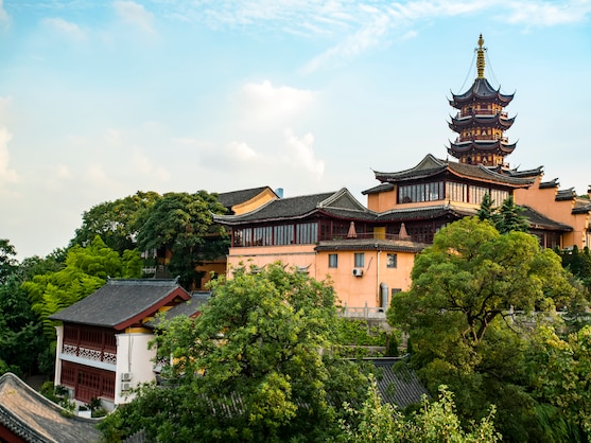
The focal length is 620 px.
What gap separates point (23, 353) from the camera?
32029 mm

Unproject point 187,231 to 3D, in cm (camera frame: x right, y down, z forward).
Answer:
(-656, 61, 3746)

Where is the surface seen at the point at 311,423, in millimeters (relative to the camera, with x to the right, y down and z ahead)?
(325, 4118, 12527)

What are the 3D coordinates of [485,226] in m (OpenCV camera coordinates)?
(5.25, 0.13, 16.89)

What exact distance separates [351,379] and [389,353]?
11.2 metres

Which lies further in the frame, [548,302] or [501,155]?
[501,155]

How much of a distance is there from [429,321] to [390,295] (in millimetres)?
13350

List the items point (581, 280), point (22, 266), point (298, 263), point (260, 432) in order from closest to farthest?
point (260, 432) → point (581, 280) → point (298, 263) → point (22, 266)

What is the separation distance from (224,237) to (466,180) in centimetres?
1540

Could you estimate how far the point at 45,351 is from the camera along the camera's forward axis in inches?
1254

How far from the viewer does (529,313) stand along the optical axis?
1508cm

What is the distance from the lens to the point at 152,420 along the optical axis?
12.3 m

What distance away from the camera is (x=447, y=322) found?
15778 millimetres

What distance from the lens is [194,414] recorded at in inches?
477

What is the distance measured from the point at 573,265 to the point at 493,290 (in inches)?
735

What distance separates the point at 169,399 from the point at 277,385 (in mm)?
2733

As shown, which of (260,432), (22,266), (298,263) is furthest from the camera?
(22,266)

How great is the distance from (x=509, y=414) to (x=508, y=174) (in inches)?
1211

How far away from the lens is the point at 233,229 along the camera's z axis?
3781 cm

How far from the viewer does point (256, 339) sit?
40.6ft

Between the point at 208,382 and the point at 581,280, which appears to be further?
the point at 581,280

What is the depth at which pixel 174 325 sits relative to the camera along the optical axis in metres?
12.9

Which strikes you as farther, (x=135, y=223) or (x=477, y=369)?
(x=135, y=223)
